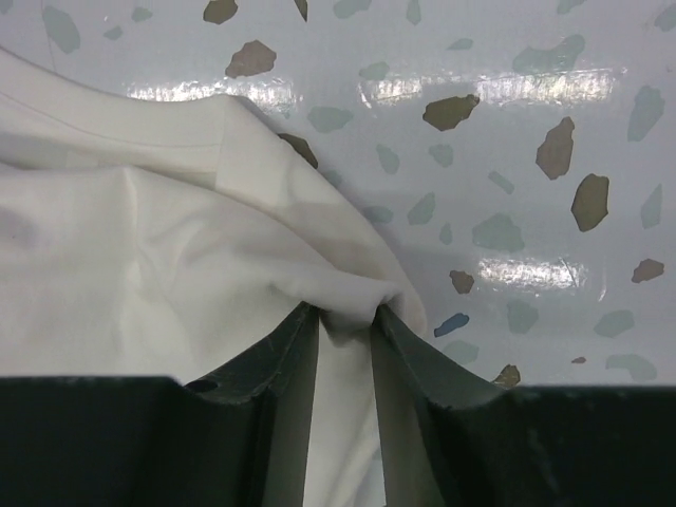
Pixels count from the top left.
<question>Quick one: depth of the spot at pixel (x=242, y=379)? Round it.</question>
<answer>8 centimeters</answer>
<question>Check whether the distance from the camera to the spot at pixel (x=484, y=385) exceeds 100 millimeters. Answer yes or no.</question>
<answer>no</answer>
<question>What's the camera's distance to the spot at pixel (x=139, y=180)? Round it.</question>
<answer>16 centimeters</answer>
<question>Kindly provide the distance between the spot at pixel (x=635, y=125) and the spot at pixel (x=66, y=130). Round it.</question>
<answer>22 centimeters</answer>
